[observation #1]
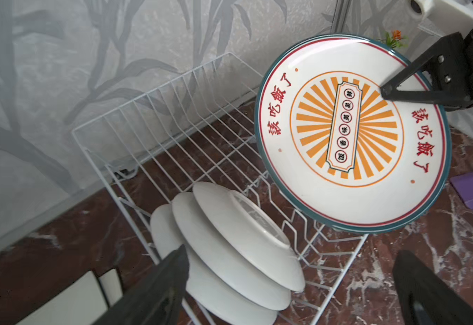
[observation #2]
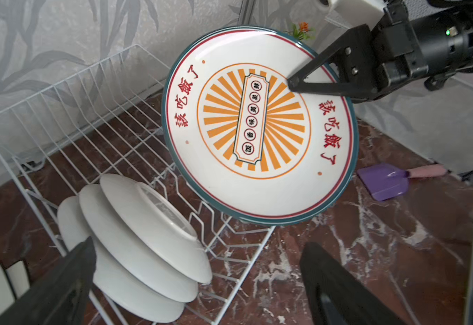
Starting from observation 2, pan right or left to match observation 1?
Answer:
left
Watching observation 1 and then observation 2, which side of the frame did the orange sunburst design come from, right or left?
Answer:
right
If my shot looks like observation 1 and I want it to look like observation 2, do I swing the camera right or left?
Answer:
right
